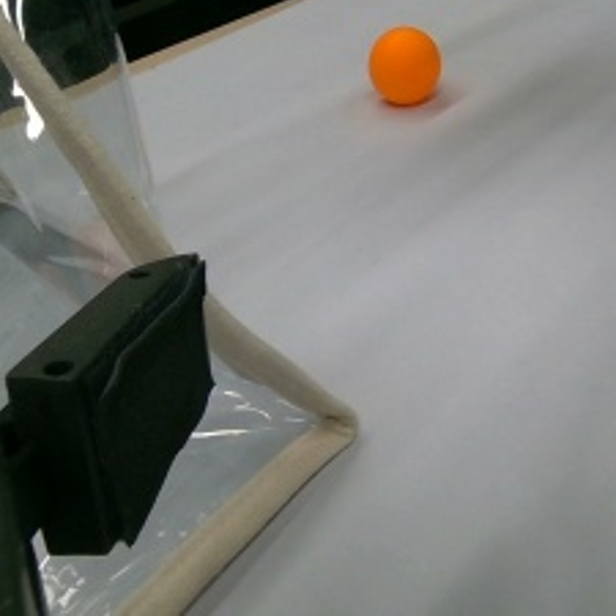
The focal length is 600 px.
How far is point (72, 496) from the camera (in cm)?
7.0
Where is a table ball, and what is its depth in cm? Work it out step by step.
Pixel: (403, 64)
Edges: (405, 26), (405, 105)
Size in pixels = 105 - 26 = 79 px
Real size ≈ 4.1 cm
Distance = focal length * real size / size in pixels = 600 * 4.1 / 79 = 31.1 cm
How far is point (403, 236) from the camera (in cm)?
24.4
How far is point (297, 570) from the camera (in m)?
0.14
